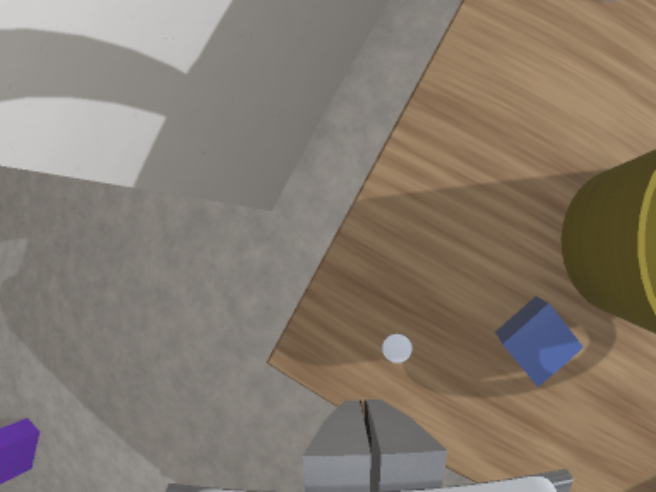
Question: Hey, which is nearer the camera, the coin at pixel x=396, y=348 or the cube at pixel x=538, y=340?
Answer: The cube.

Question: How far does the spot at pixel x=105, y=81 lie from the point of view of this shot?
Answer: 43.9 cm.

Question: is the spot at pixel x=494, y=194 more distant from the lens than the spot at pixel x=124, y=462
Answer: No.

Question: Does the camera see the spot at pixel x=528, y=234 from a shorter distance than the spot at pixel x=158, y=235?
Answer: Yes.

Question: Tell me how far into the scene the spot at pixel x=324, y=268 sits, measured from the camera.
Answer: 27.8 cm.

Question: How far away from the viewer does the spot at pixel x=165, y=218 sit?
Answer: 120.2 cm.

